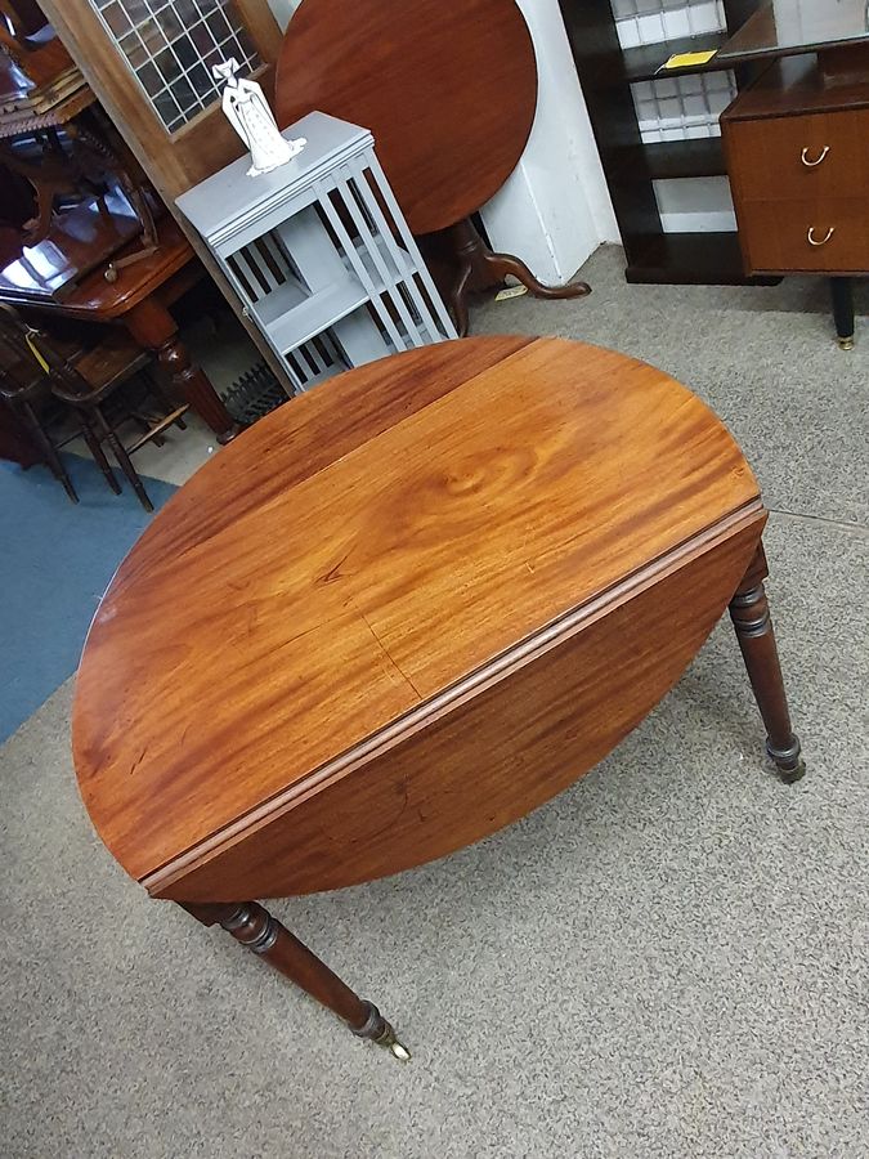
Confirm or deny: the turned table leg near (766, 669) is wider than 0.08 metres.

nope

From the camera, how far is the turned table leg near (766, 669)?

about 2.28 metres

